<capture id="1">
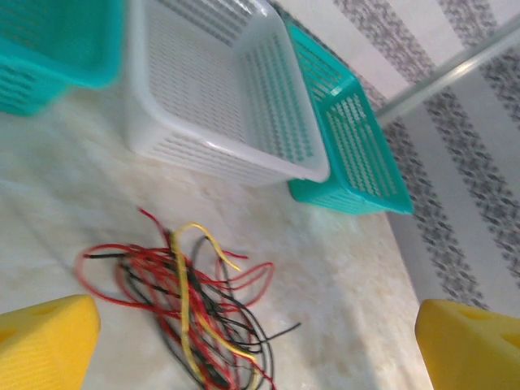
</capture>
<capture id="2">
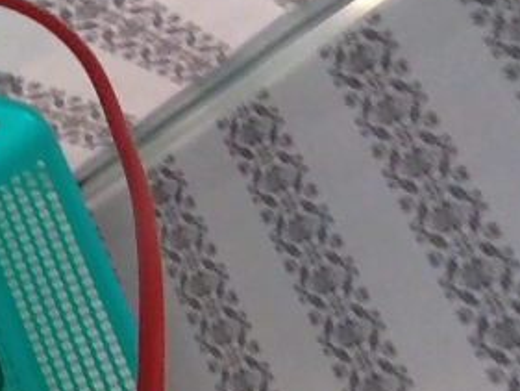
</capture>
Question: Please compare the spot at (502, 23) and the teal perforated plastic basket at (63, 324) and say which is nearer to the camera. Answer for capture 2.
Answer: the teal perforated plastic basket at (63, 324)

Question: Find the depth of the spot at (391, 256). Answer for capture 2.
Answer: 0.739 m

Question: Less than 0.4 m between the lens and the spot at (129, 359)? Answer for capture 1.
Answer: yes

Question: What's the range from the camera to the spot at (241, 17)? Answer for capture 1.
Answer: 0.531 m

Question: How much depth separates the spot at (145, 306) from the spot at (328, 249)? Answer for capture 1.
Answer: 0.254 m

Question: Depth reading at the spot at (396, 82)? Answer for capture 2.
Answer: 0.751 m

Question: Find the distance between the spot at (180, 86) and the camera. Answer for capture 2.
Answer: 0.808 m

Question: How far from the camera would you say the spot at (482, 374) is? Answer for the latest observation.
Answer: 0.692 m

